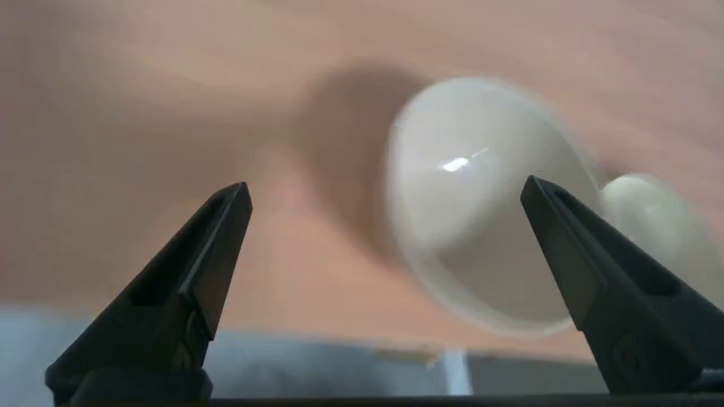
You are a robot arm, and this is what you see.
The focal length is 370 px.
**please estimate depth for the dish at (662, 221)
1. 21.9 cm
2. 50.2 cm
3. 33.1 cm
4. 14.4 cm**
3.

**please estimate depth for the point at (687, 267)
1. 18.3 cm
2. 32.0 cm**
2.

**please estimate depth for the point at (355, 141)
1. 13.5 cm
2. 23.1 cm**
2.

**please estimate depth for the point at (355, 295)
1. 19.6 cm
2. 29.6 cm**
1.

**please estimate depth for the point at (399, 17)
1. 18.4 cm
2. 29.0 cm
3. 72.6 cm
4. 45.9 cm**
2.

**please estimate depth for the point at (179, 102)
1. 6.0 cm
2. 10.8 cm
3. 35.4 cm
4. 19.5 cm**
4.

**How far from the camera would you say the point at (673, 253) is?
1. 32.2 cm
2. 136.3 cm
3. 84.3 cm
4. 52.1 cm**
1.

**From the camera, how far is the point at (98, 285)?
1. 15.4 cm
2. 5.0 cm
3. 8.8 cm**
1.

